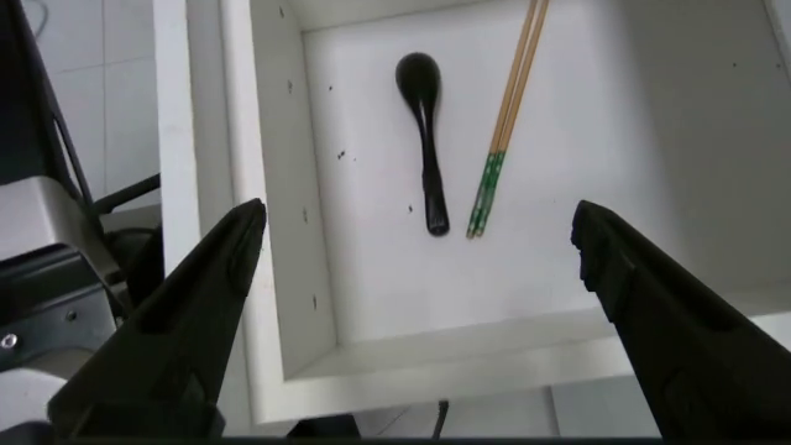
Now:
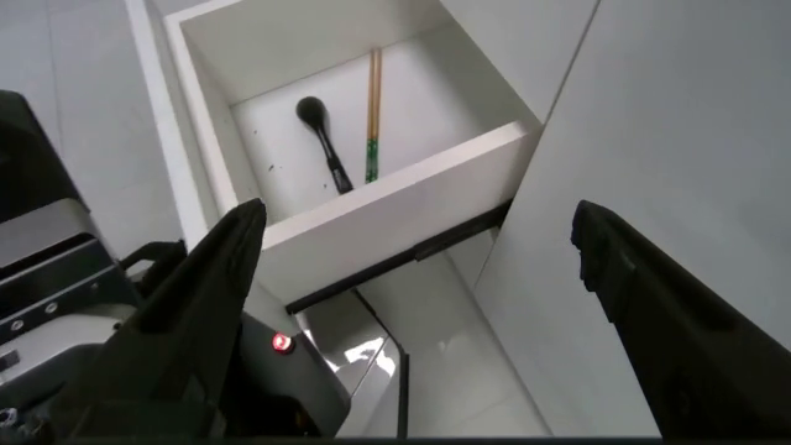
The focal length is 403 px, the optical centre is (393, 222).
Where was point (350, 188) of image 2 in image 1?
[445, 229]
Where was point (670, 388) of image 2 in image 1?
on the gripper
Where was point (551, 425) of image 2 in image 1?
out of view
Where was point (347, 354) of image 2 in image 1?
hidden
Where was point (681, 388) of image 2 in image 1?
on the gripper
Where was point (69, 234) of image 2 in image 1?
[39, 243]
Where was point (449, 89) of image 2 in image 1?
[640, 100]
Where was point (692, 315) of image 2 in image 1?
on the gripper
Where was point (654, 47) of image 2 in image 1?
out of view
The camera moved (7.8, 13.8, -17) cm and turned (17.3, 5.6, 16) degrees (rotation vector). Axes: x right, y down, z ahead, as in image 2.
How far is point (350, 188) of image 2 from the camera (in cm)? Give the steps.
Same point in image 1: (445, 229)
Lens distortion: small
Corrected for the turn = (445, 229) rotated by (-17.3, -5.6, -16) degrees = (424, 343)
Parallax in y = 343 − 188 = 155 px
Pixels from centre = 343 − 222 = 121 px
Depth = (focal length × move down − pixels from centre × move ahead) / parallax = (403 × 13.8 − 121 × (-17)) / 155 = (5561.4 − (-2057)) / 155 = 7618.4 / 155 = 49.2 cm
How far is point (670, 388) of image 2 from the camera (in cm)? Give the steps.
Same point in image 1: it moves with the camera, so can't triangulate
Depth ≈ 7.9 cm
